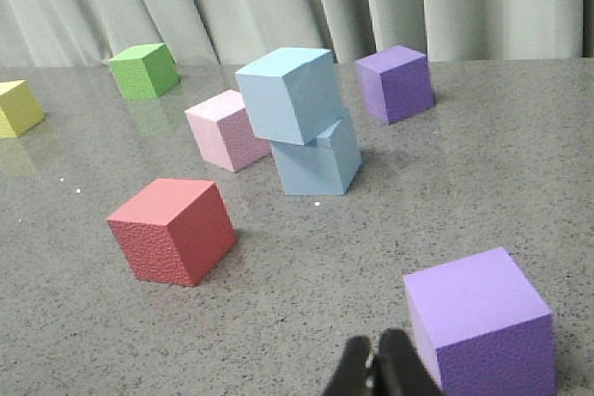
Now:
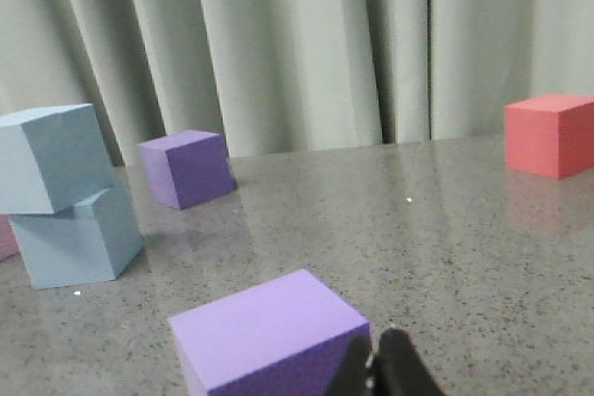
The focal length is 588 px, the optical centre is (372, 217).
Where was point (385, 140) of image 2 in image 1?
[584, 50]
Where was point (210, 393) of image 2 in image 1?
[437, 350]
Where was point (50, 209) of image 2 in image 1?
[301, 142]
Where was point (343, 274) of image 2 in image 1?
[529, 220]
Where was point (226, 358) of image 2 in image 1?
[447, 325]
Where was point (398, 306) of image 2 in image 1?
[576, 263]
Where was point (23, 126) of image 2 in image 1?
[283, 77]
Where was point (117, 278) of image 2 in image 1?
[345, 194]
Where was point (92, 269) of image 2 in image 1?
[328, 185]
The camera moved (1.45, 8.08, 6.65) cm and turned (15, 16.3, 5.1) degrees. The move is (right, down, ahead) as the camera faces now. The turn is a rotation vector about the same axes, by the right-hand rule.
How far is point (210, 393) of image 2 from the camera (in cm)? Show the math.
In image 1: (437, 350)
Lens distortion: small
Without the rotation = (437, 350) rotated by (-15, -16.3, -5.1) degrees = (286, 529)
Parallax in y = 529 − 393 = 136 px
Pixels from centre = 529 − 217 = 312 px
Depth = (focal length × move down − pixels from centre × move ahead) / parallax = (588 × 8.08 − 312 × 6.65) / 136 = (4751.04 − 2074.8) / 136 = 2676.24 / 136 = 19.7 cm
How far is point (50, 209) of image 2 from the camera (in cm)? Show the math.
In image 1: (301, 142)
Lens distortion: small
Without the rotation = (301, 142) rotated by (-15, -16.3, -5.1) degrees = (119, 313)
Parallax in y = 313 − 209 = 104 px
Pixels from centre = 313 − 217 = 96 px
Depth = (focal length × move down − pixels from centre × move ahead) / parallax = (588 × 8.08 − 96 × 6.65) / 104 = (4751.04 − 638.4) / 104 = 4112.64 / 104 = 39.5 cm
